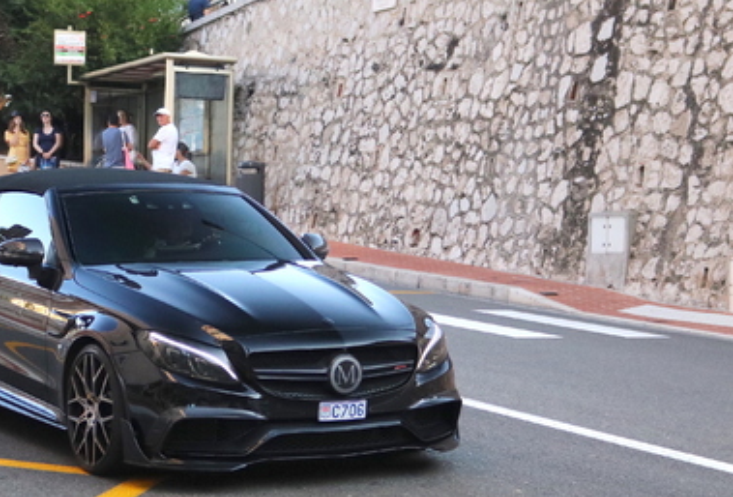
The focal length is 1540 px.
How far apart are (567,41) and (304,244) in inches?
516

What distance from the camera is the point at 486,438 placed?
8.56 metres

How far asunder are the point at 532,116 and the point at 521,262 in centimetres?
204

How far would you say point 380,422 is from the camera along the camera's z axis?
7109 mm

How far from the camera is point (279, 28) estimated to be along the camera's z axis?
1168 inches

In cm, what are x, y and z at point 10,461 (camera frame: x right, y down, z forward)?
(-178, 106, 764)

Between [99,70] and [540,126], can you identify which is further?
[99,70]

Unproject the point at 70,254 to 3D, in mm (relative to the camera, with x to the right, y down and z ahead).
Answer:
(-1530, 30, 7930)

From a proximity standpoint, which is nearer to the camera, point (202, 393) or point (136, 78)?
point (202, 393)

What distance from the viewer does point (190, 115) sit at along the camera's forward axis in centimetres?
2923

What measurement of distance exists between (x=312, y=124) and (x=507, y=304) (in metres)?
11.0

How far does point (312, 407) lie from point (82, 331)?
48.7 inches

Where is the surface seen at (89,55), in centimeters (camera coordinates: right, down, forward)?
(-582, -407, 3236)

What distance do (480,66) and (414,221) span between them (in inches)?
108

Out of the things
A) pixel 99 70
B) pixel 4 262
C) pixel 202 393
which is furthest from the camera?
pixel 99 70

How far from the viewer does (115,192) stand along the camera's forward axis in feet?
27.9

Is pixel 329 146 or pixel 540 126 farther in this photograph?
pixel 329 146

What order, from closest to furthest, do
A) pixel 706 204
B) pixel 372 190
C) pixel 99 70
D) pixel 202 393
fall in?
pixel 202 393 → pixel 706 204 → pixel 372 190 → pixel 99 70

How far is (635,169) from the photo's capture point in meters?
19.5

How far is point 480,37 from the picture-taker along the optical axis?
23297 millimetres

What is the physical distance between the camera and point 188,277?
755 centimetres

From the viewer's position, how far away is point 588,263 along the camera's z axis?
20.0 m

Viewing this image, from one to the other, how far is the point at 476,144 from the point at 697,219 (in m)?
5.34
